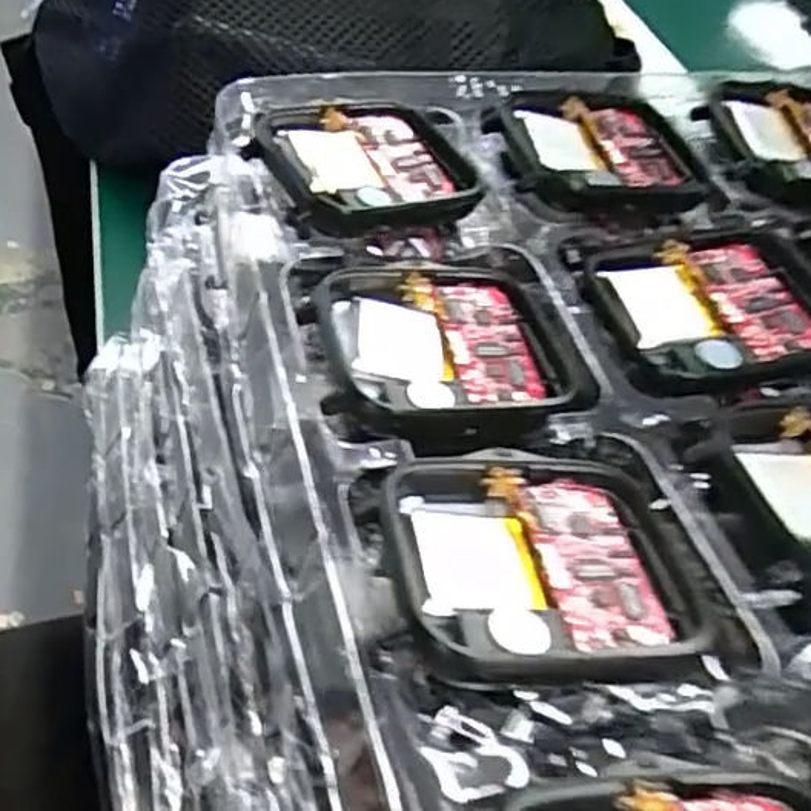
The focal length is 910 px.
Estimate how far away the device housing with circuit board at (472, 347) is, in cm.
16.8
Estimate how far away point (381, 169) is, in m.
0.19
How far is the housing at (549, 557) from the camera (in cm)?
13.4
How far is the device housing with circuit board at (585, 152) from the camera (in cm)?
21.0
